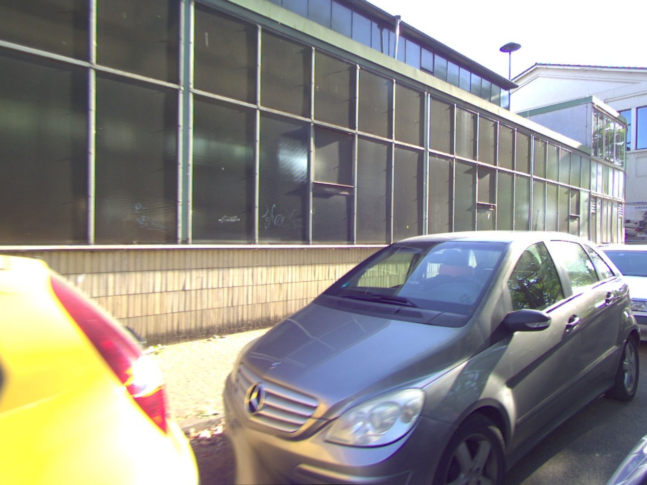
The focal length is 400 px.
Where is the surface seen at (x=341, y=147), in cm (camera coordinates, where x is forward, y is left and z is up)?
(684, -30, 156)

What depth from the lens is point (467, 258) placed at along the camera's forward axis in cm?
375

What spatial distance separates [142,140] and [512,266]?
13.9 ft

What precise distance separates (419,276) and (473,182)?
19.7 feet

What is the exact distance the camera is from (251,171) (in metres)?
5.78

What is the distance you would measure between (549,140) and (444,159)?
5.68m

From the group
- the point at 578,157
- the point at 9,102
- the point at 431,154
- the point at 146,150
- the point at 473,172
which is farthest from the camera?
the point at 578,157

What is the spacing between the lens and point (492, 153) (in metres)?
9.91

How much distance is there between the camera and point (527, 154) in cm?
1109

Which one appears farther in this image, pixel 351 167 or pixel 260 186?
pixel 351 167

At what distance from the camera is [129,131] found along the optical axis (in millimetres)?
4728

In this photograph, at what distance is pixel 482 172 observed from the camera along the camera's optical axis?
9712mm

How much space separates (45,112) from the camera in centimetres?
423

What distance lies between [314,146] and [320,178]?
508 millimetres

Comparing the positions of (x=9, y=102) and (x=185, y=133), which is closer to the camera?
(x=9, y=102)

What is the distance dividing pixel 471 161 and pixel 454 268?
6158 millimetres

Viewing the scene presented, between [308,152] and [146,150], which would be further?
[308,152]

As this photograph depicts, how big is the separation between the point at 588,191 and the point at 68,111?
16219 mm

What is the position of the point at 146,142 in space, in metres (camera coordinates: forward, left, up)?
(4.85, 2.12, 1.16)

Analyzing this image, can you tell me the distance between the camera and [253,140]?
5793 millimetres

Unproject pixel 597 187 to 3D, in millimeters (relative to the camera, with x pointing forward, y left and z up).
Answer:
(14981, -10425, 2021)

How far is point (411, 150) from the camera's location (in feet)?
26.2

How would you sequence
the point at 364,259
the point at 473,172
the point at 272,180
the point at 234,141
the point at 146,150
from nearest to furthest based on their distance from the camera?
1. the point at 364,259
2. the point at 146,150
3. the point at 234,141
4. the point at 272,180
5. the point at 473,172
